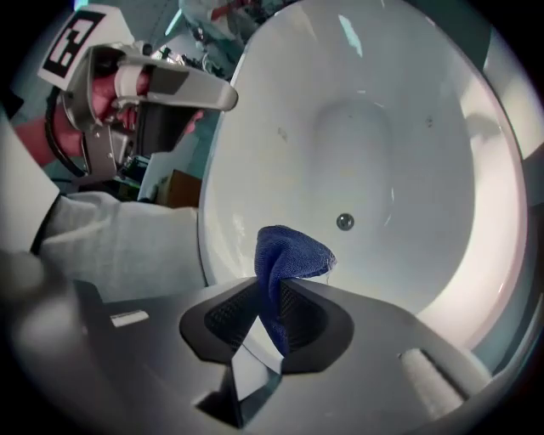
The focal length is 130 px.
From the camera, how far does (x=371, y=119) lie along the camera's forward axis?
0.439 metres

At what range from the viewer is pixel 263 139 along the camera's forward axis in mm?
400

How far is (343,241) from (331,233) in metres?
0.059

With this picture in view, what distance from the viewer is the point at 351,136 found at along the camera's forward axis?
507 millimetres

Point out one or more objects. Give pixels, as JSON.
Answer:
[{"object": "blue cloth", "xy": [290, 254]}]

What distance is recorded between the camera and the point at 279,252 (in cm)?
10.5

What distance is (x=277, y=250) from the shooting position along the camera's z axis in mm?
106

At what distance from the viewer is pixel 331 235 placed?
1.610ft

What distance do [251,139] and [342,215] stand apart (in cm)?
43.9

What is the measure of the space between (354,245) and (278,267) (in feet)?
1.487

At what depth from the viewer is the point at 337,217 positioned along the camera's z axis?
49.6 centimetres

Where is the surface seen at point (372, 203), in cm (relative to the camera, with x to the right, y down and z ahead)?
(38.8, -5.0, 41.3)

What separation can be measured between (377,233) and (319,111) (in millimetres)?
695

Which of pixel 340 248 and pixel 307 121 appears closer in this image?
pixel 340 248

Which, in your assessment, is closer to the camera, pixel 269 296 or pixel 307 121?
pixel 269 296

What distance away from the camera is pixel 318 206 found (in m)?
0.552

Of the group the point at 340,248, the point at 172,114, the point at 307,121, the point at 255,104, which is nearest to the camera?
the point at 172,114

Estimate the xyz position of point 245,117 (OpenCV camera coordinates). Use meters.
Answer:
(-0.078, -0.303, 0.333)
